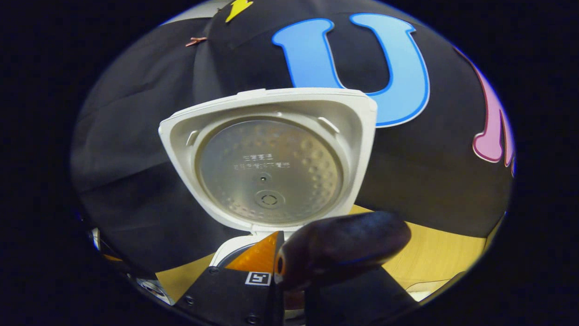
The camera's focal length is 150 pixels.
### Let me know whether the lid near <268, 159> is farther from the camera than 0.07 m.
Yes

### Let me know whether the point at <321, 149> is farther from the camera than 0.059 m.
Yes

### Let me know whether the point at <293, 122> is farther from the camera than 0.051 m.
Yes

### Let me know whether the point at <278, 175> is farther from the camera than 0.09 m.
Yes

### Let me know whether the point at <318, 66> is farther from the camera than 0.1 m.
Yes

